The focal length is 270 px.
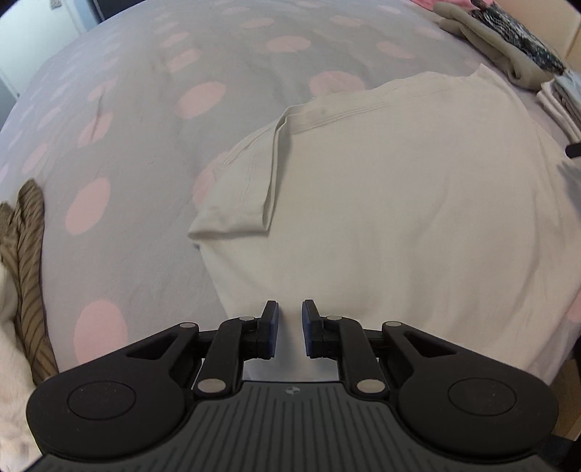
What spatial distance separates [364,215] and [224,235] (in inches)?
4.51

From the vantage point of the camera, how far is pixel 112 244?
22.1cm

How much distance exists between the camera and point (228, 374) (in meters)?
0.07

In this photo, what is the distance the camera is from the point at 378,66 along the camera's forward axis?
316 millimetres

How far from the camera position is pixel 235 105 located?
0.931ft

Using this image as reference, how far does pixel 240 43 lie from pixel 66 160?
1.114 feet

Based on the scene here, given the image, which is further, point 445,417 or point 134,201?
point 134,201

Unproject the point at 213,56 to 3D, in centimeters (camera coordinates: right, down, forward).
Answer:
(-12.8, -30.2, 34.9)

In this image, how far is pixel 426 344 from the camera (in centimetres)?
8.0

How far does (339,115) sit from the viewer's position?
0.26 m

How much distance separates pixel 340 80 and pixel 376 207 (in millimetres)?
198

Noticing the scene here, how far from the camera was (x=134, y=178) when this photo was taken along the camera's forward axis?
0.25m

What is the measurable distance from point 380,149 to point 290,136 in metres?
0.09

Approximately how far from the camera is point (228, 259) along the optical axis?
0.21 meters

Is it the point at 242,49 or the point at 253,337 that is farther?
the point at 242,49

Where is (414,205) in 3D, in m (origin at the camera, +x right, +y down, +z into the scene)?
(0.106, -0.033, 0.217)

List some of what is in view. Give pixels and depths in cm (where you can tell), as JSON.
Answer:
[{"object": "cream T-shirt", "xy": [399, 218], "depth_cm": 21.3}, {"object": "dotted bed", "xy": [145, 182], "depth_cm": 24.6}, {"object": "striped garment", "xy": [27, 254]}]

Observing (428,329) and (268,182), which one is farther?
(268,182)
